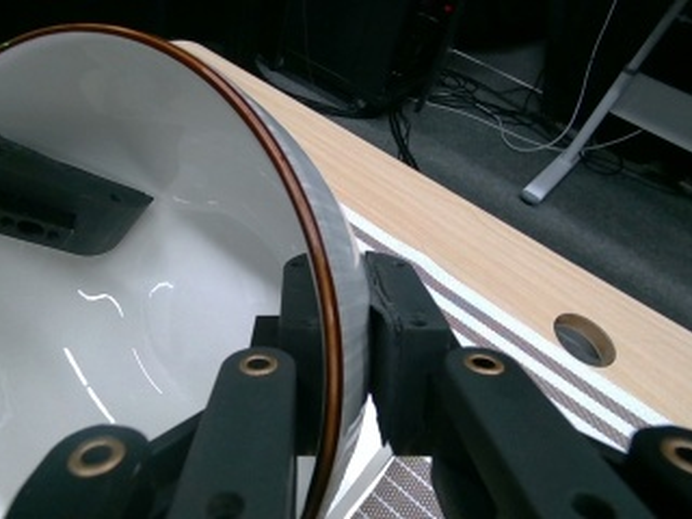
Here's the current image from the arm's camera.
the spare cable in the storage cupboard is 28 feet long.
Depth to the bowl at (x=63, y=325), please. A rough figure will do. Don't use digits. -> Six inches
What is the depth value of the point at (x=180, y=310)? A rough figure will do. Don't use digits. -> Six inches
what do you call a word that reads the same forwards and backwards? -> a palindrome
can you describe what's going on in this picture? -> a dark gripper is closed around the brown-edged rim of a white bowl. there's a light wood table with striped fabric or matting on it, and behind that a dark carpeted floor with a bunch of cables.
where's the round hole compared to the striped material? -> the round hole is in the wooden table, next to the striped material.
Does the mat at (x=496, y=325) appear closer to the camera than the point at (x=74, y=182) in this picture? -> No
how far the bowl at (x=63, y=325) from the point at (x=680, y=29)
A rough figure will do. Don't use digits. -> Seventy-seven inches
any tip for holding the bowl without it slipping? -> grip the rim firmly and keep it level
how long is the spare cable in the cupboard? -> the spare cable is 28 feet long.
